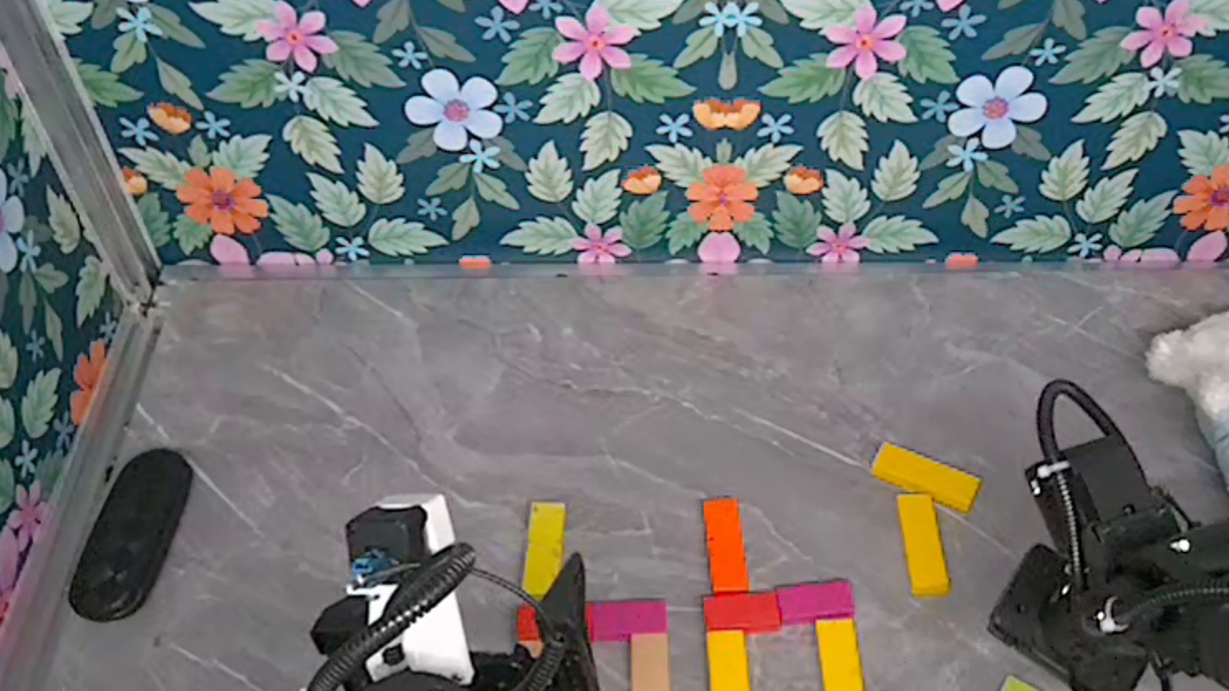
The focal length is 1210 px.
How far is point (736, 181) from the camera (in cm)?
118.1
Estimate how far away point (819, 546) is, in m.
1.027
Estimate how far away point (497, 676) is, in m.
0.583
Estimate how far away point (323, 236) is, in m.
1.232
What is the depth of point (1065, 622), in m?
0.763
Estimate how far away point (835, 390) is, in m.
1.136
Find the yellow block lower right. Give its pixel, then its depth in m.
(731, 665), 0.942 m
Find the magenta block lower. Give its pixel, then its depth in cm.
(812, 602), 98.2 cm
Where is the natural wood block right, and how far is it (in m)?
(653, 655), 0.954 m
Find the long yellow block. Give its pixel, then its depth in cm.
(547, 531), 102.6 cm
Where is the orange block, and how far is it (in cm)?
(726, 534), 102.1 cm
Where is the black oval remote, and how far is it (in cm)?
(133, 537), 99.7 cm
